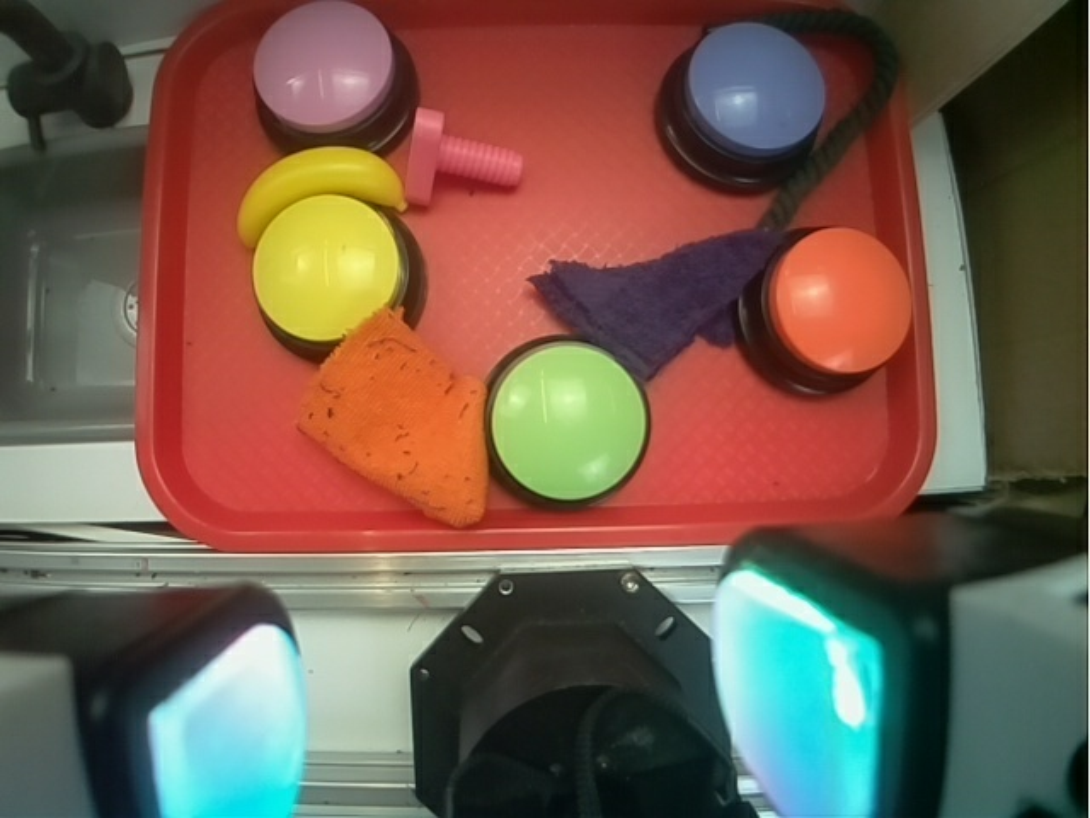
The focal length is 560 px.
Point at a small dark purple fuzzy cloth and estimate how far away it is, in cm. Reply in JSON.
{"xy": [641, 311], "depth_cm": 27.5}
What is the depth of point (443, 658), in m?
0.264
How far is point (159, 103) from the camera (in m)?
0.286
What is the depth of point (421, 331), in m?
0.290
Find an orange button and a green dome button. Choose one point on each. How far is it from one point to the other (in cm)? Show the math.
Orange button: pixel (838, 288), depth ≈ 25.9 cm
Green dome button: pixel (569, 425), depth ≈ 25.7 cm
Offset across the image ≈ 14.3 cm
Depth offset = 25.9 - 25.7 = 0.2 cm
Straight-line distance = √(offset across the image² + depth offset²) = √(14.3² + 0.2²) = 14.3 cm
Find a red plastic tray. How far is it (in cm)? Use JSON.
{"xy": [550, 80], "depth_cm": 30.1}
